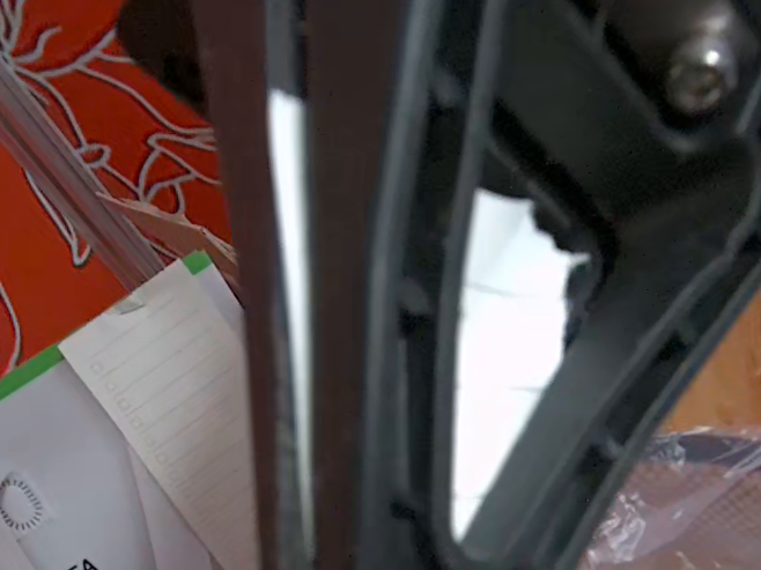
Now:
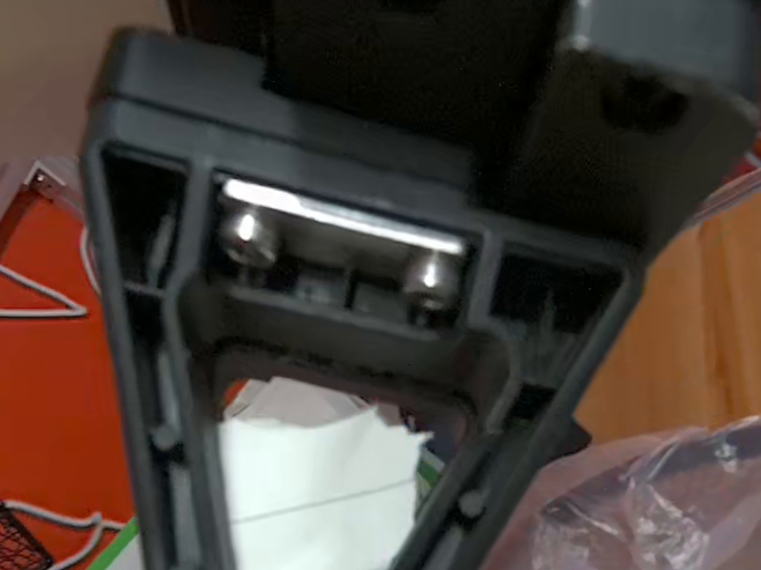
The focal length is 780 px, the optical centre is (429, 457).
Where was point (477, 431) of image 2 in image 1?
moved
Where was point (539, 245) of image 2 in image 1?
moved
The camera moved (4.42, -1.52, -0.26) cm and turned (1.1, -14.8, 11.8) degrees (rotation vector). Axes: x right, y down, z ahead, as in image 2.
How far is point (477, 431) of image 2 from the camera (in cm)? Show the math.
In image 1: it moved, so can't triangulate
Depth by eye ≈ 9.1 cm
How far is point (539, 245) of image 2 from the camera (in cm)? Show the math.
In image 1: it moved, so can't triangulate
Depth by eye ≈ 8.7 cm
